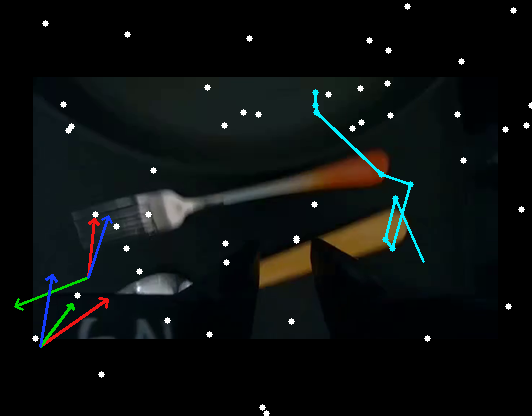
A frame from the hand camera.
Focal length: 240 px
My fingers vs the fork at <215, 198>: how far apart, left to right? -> My estimate is 4.4 centimeters to the left.
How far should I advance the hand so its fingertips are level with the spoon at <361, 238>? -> 4.7 centimeters along the approach axis.
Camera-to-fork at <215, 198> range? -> Roughly 15.3 centimeters from the viewpoint.
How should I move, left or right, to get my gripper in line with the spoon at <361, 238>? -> Right, I think.
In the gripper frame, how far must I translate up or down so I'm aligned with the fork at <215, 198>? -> Just 1.0 centimeters up.
